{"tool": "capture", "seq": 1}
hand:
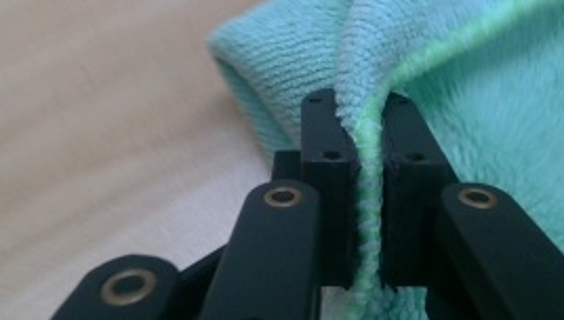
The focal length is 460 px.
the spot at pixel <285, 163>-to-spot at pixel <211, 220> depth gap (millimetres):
45
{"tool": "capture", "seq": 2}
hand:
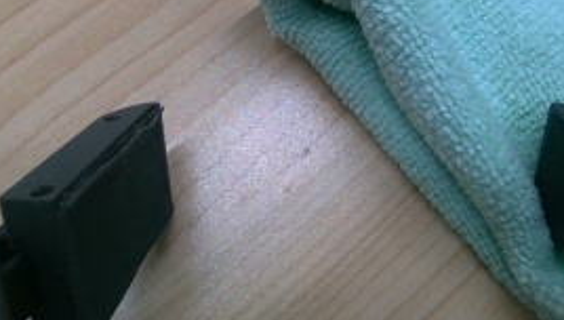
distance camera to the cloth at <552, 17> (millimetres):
96
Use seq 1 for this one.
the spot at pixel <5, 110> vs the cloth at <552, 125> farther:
spot at pixel <5, 110>
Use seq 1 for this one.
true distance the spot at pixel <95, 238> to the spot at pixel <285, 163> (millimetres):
74
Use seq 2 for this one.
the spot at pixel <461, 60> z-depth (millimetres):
90
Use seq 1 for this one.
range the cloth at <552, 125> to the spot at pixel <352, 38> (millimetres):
71
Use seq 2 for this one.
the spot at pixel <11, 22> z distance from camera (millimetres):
119
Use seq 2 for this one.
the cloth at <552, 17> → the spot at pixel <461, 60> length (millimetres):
28
